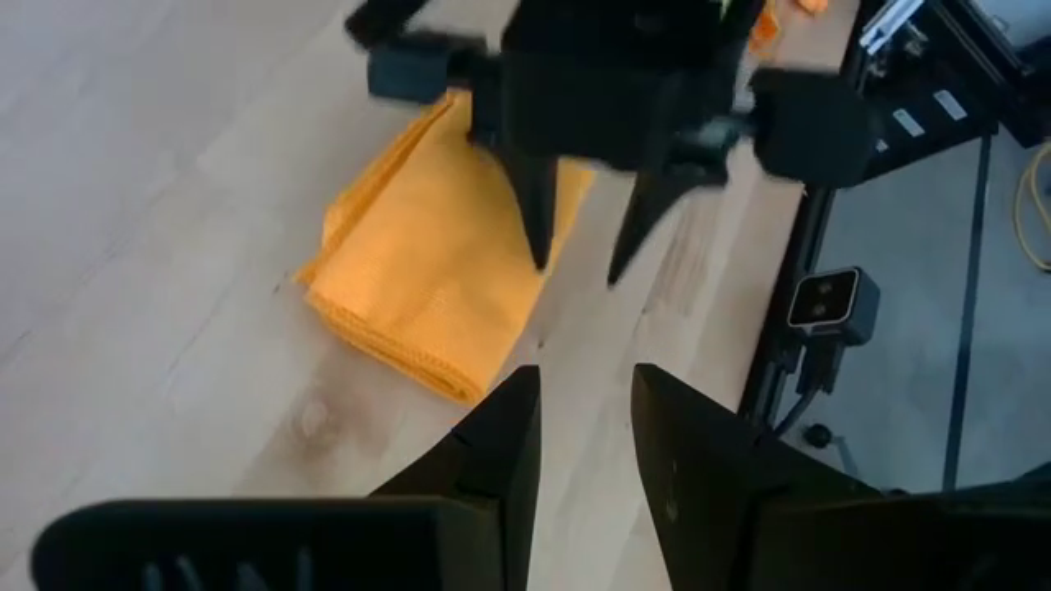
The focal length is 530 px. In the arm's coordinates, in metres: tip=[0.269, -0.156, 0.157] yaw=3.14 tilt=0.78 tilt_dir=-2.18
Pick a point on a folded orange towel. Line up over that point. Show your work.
Folded orange towel: pixel (431, 265)
Spot straight below the gripper: (382, 422)
Gap right in the picture: about 0.011 m
Gap up in the picture: about 0.070 m
Picture right, in the arm's axes = (cos(yaw), sin(yaw)) = (cos(3.14), sin(3.14)) = (-1.000, 0.002)
Picture up, in the arm's axes = (-sin(yaw), cos(yaw)) = (-0.002, -1.000)
Move = gap right * picture right + gap up * picture up = 0.011 * (-1.000, 0.002) + 0.070 * (-0.002, -1.000) = (-0.011, -0.070) m
Goal = tip + move = (0.269, -0.156) + (-0.011, -0.070) = (0.258, -0.226) m
Length of the move = sqrt((-0.011)^2 + (-0.070)^2) = 0.071 m
Already lined up (within 0.02 m)? 0.071 >= 0.02, so no
